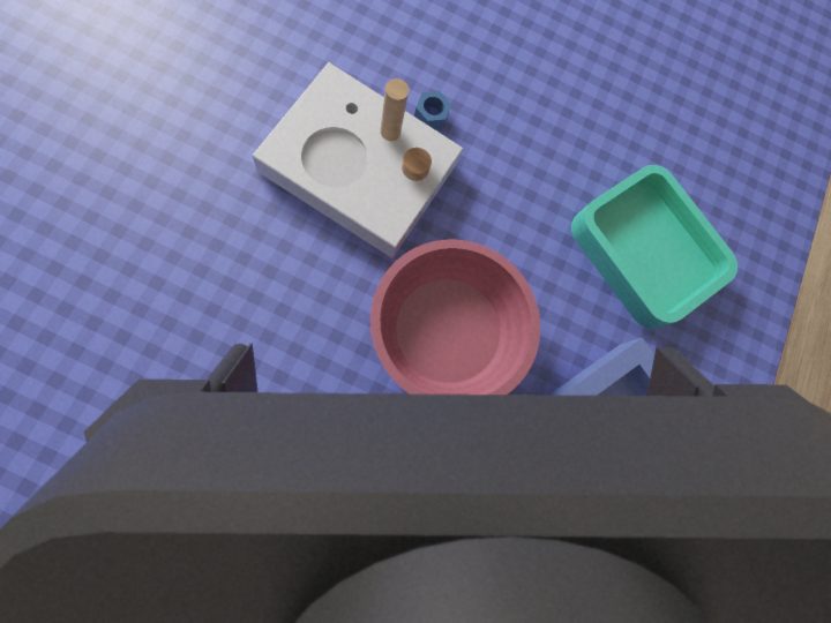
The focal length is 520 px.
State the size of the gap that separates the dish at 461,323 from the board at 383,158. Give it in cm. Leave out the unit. 0.9
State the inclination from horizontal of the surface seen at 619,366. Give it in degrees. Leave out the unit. 0
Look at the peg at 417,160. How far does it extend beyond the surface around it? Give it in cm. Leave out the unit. 0.7
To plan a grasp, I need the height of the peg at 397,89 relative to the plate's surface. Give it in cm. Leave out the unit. 3.2
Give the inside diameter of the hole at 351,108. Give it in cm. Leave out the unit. 0.6
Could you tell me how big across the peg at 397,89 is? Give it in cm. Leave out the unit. 1.0
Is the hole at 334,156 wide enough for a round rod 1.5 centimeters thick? yep
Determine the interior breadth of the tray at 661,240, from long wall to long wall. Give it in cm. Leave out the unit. 4.8
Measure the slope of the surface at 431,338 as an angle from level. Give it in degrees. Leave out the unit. 0
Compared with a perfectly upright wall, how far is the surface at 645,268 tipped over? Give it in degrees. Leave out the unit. 90
